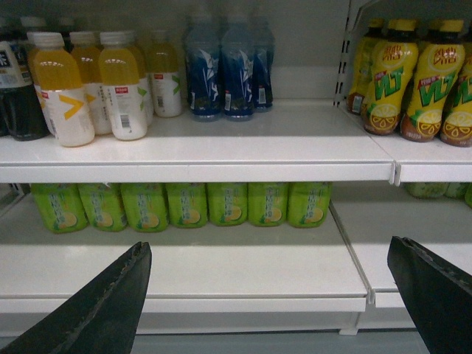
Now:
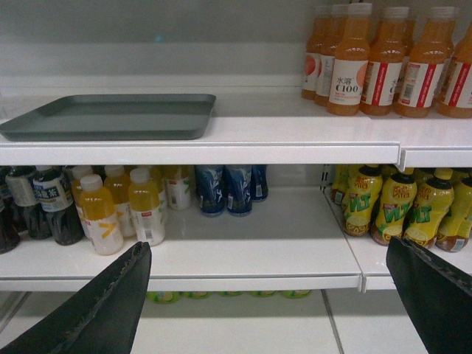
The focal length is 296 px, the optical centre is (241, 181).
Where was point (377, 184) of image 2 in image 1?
[411, 55]
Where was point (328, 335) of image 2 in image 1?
[346, 262]
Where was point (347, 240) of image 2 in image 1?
[372, 137]
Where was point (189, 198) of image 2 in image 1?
[179, 101]
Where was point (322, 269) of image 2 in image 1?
[344, 158]
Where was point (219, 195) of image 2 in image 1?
[214, 92]
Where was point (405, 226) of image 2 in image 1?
[445, 114]
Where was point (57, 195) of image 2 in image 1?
[7, 64]
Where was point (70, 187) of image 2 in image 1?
[26, 60]
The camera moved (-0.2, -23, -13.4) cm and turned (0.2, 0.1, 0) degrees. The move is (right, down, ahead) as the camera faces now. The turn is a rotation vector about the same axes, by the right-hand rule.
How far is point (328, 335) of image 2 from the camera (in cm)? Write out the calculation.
Match in image 1: (346, 262)
Lens distortion: small
Corrected for the turn = (346, 262) rotated by (-0.2, -0.1, 0) degrees = (346, 263)
Parallax in y = 263 - 335 = -72 px
Pixels from centre = 263 - 181 = 82 px
Depth = (focal length · move down - pixels from centre · move ahead) / parallax = (296 · (-23) - 82 · (-13.4)) / (-72) = (-6808 - (-1098.8)) / (-72) = -5709.2 / (-72) = 79.3 cm
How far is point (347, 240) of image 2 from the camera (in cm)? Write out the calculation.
Match in image 1: (372, 137)
Lens distortion: small
Corrected for the turn = (372, 137) rotated by (-0.2, -0.1, 0) degrees = (371, 138)
Parallax in y = 138 - 240 = -102 px
Pixels from centre = 138 - 181 = -43 px
Depth = (focal length · move down - pixels from centre · move ahead) / parallax = (296 · (-23) - (-43) · (-13.4)) / (-102) = (-6808 - 576.2) / (-102) = -7384.2 / (-102) = 72.4 cm
